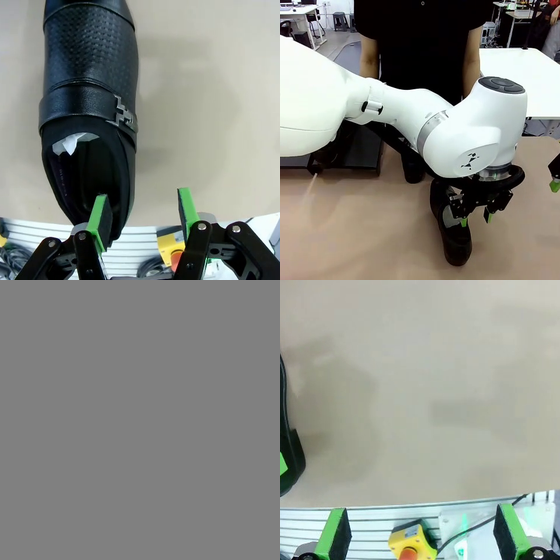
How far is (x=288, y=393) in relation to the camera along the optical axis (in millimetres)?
352

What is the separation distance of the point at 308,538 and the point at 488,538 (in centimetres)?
44.8

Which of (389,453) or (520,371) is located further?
(389,453)

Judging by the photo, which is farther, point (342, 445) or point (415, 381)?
point (342, 445)

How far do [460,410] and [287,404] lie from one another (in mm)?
238

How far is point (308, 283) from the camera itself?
0.999ft

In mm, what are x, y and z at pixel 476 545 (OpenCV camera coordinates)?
(108, 236, 472)

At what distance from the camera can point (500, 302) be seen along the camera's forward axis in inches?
11.32

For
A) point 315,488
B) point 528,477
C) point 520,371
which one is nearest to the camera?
point 520,371

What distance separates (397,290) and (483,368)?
0.137 m

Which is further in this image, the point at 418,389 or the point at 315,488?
the point at 315,488

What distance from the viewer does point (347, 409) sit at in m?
0.348

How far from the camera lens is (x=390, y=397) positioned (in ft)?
1.104

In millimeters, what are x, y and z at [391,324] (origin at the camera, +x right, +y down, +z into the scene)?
(-33, -113, 310)

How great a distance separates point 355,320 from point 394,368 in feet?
0.257

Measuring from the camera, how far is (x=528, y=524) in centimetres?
50.0

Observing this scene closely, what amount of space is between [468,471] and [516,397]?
115 millimetres

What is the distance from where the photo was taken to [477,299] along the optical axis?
0.949 feet

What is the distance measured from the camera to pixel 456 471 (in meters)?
0.355

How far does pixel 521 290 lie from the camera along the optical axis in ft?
0.916

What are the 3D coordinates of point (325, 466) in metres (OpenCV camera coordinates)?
(-0.138, 0.066, 0.377)

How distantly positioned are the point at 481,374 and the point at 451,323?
0.070m

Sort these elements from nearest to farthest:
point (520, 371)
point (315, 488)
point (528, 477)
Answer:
point (520, 371), point (528, 477), point (315, 488)
